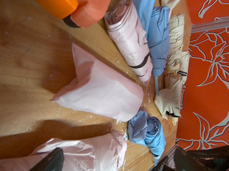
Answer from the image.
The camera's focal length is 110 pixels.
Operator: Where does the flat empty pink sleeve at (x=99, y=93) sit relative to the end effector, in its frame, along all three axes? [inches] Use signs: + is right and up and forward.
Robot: (-0.9, +0.8, +2.5)
